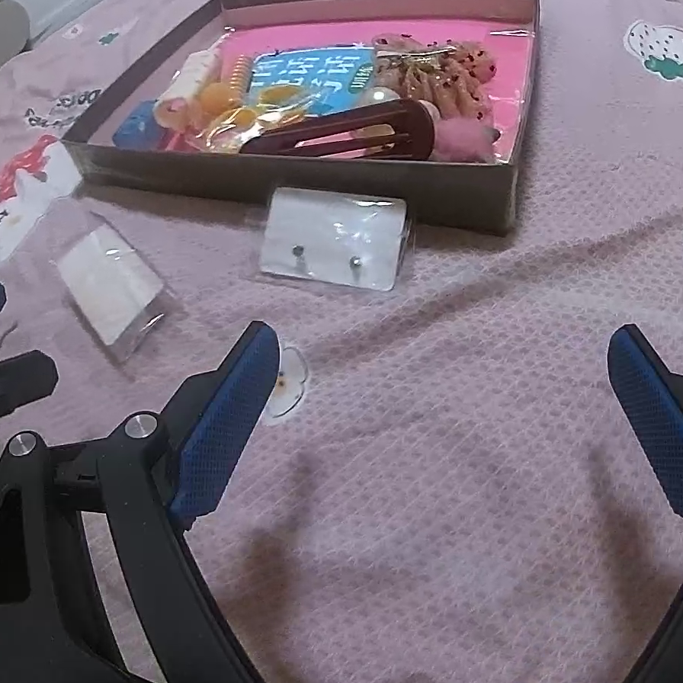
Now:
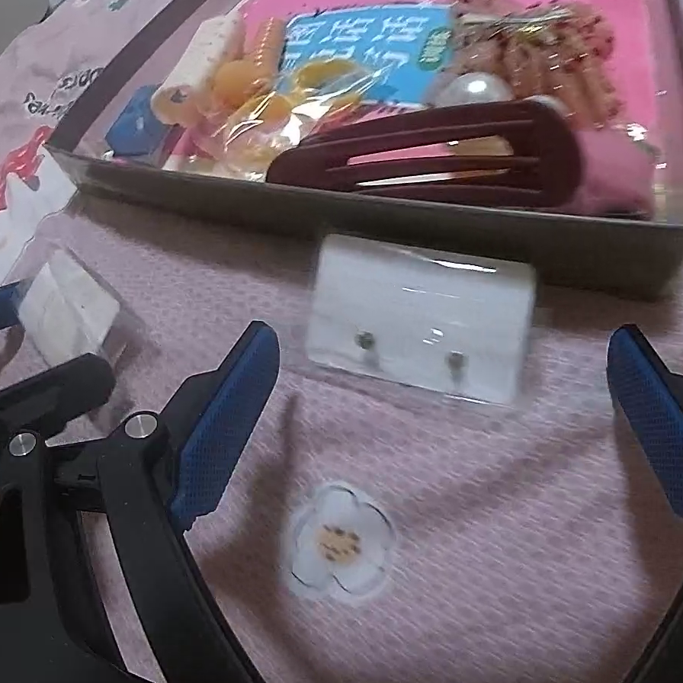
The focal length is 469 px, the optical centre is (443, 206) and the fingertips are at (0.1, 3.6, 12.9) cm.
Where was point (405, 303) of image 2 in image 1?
[324, 228]
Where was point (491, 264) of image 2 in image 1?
[379, 200]
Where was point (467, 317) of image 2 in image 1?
[364, 235]
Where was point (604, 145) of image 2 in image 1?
[457, 125]
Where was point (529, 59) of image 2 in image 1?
[420, 80]
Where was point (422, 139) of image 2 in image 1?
[341, 129]
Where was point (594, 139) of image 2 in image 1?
[451, 123]
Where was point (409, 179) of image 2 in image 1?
[334, 155]
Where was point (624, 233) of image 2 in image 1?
[464, 176]
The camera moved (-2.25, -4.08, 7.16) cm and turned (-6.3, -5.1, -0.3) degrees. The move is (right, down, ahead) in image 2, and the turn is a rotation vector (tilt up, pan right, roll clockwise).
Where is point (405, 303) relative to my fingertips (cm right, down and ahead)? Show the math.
Match in image 1: (324, 228)
Lens distortion: small
With the camera's turn undone = (324, 228) rotated by (6.3, 5.1, 0.3) degrees = (368, 176)
Parallax in y = 176 - 303 = -127 px
Pixels from centre = 176 - 206 = -30 px
Depth = (focal length × move down - pixels from centre × move ahead) / parallax = (469 × (-4.08) - (-30) × 7.16) / (-127) = (-1913.52 - (-214.8)) / (-127) = -1698.72 / (-127) = 13.4 cm
Right of the camera = (x - centre x) × depth / focal length = (405 - 443) × 13.4 / 469 = -1.1 cm
Down from the camera = (y - centre y) × depth / focal length = (303 - 206) × 13.4 / 469 = 2.8 cm
From the fingertips = (right, down, depth) - fingertips = (-1.1, 2.8, 13.4) - (0.1, 3.6, 12.9) = (-1.2, -0.8, 0.5) cm
Between the fingers? maybe
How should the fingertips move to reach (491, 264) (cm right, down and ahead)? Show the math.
Match in image 1: (379, 200)
Lens distortion: small
With the camera's turn undone = (379, 200) rotated by (6.3, 5.1, 0.3) degrees = (421, 148)
Parallax in y = 148 - 264 = -116 px
Pixels from centre = 148 - 206 = -58 px
Depth = (focal length × move down - pixels from centre × move ahead) / parallax = (469 × (-4.08) - (-58) × 7.16) / (-116) = (-1913.52 - (-415.28)) / (-116) = -1498.24 / (-116) = 12.9 cm
Right of the camera = (x - centre x) × depth / focal length = (491 - 443) × 12.9 / 469 = 1.3 cm
Down from the camera = (y - centre y) × depth / focal length = (264 - 206) × 12.9 / 469 = 1.6 cm
From the fingertips = (right, down, depth) - fingertips = (1.3, 1.6, 12.9) - (0.1, 3.6, 12.9) = (1.2, -2.0, 0.0) cm
Between the fingers? no
